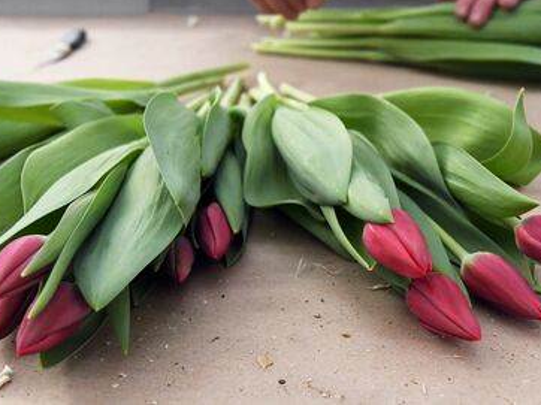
> How wide does the dark metal object on table measure, in m? No need to be exact.
0.02 m.
> Which has the lower depth value, the green tulip leaf near (x=127, y=233) or the dark metal object on table?
The green tulip leaf.
> Looking at this photo, what's the depth of the flower stem bundle near (x=496, y=42), in m? No need to be exact.
1.05 m.
